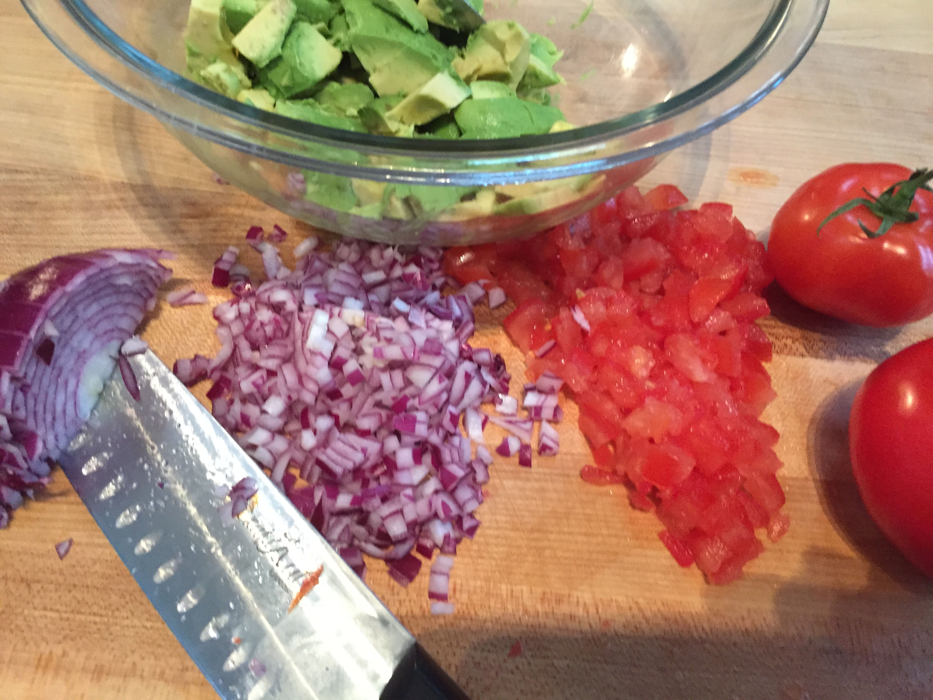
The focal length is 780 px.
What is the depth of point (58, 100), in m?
0.33
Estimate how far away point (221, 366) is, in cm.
27.9
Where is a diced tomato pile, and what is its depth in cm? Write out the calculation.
Position in the image: (655, 361)
Edge pixels: (582, 216), (753, 557)
Apparent size = √((753 - 582)² + (557 - 216)²) = 381 px
Real size ≈ 13.7 cm
Depth = focal length × real size / apparent size = 780 × 13.7 / 381 = 28.0 cm
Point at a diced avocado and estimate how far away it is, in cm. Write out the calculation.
Position in the image: (504, 117)
Edge pixels: (453, 117), (562, 117)
Apparent size = 562 - 453 = 109 px
Real size ≈ 3.5 cm
Depth = focal length × real size / apparent size = 780 × 3.5 / 109 = 25.0 cm
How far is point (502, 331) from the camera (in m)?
0.30
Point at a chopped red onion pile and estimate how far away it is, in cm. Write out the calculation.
Position in the image: (359, 398)
Edge pixels: (258, 227), (452, 610)
Apparent size = √((452 - 258)² + (610 - 227)²) = 429 px
Real size ≈ 14.9 cm
Depth = focal length × real size / apparent size = 780 × 14.9 / 429 = 27.1 cm
